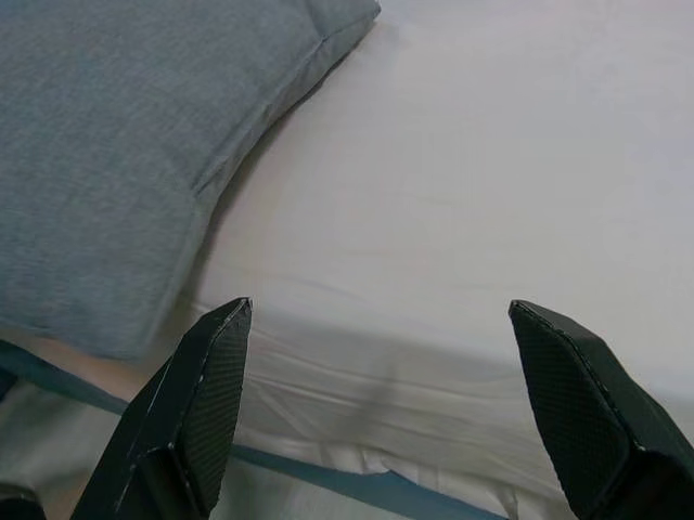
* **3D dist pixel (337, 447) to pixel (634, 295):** 227 millimetres.
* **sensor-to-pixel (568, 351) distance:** 84 millimetres.
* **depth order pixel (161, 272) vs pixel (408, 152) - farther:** Pixel (408, 152).
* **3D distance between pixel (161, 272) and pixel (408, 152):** 184 millimetres.
